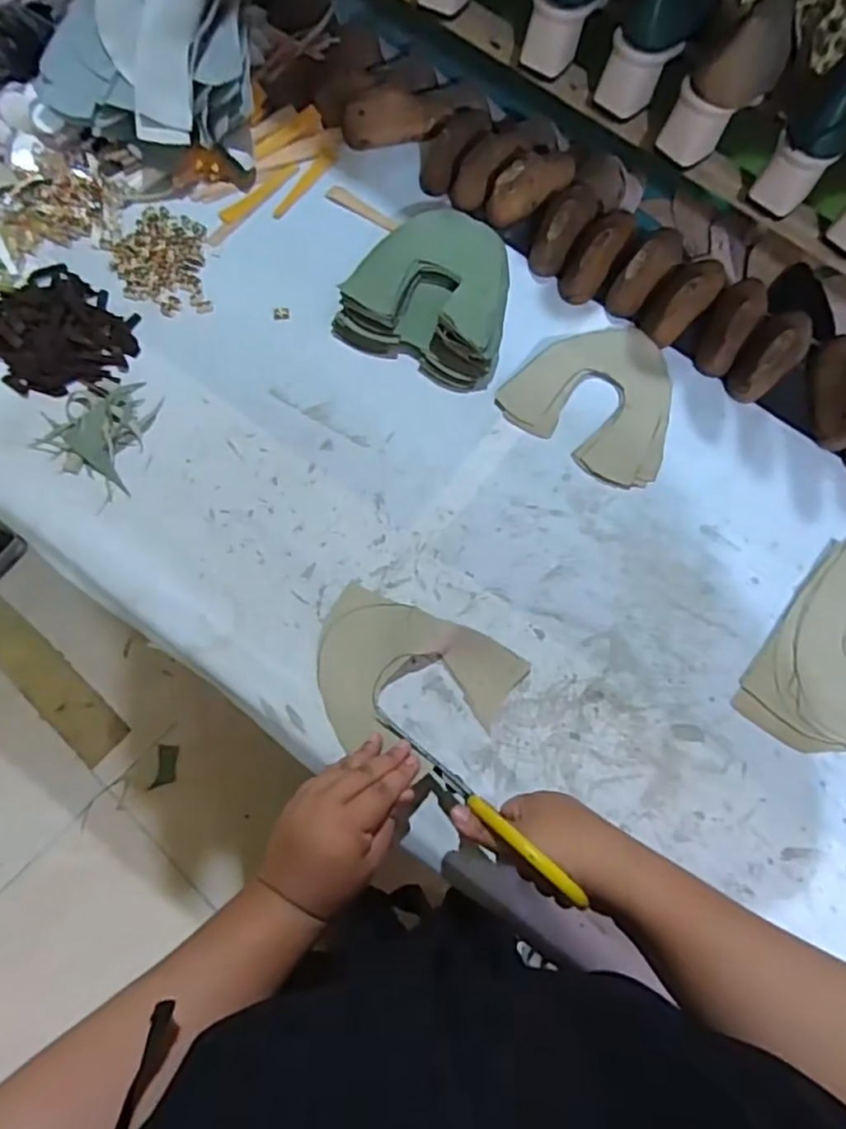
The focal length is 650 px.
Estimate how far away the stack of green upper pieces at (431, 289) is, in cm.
69.1
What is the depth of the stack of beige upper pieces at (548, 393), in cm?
67.4
